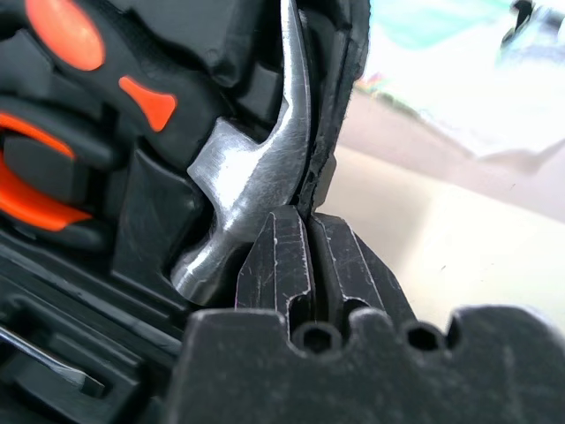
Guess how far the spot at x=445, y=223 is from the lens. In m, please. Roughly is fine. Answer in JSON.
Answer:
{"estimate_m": 0.20}
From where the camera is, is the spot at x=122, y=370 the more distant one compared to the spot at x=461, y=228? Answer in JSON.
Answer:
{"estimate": false}
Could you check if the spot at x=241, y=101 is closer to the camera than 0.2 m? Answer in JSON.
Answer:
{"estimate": true}
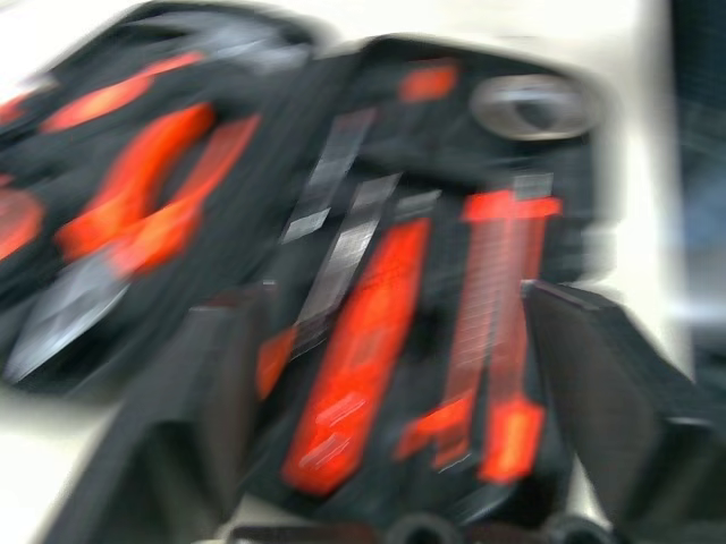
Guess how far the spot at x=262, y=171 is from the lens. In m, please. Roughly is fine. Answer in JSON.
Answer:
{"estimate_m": 0.20}
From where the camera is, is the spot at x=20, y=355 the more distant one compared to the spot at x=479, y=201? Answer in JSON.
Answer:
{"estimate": false}
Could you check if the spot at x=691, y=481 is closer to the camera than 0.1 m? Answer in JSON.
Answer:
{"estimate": true}
